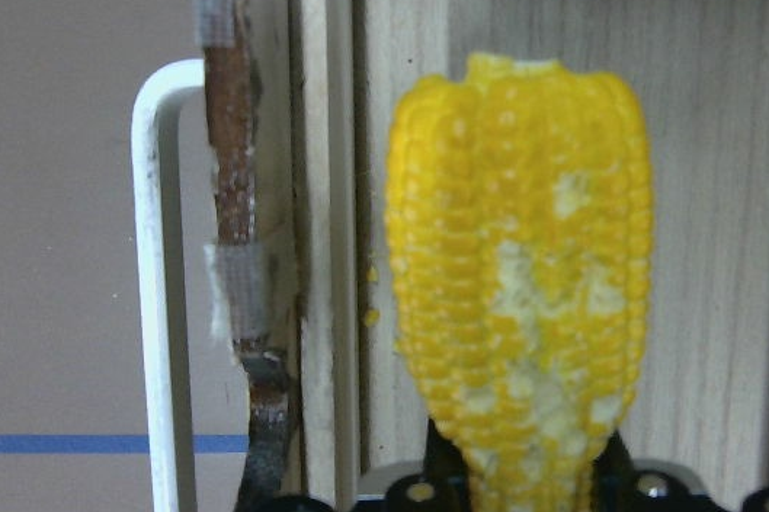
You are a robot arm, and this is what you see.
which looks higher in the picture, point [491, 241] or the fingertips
point [491, 241]
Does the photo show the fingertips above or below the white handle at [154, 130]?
below
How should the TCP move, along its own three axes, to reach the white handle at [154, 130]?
left: 3.6 inches, up: 2.8 inches, forward: 0.9 inches
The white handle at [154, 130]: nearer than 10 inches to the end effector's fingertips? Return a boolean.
true
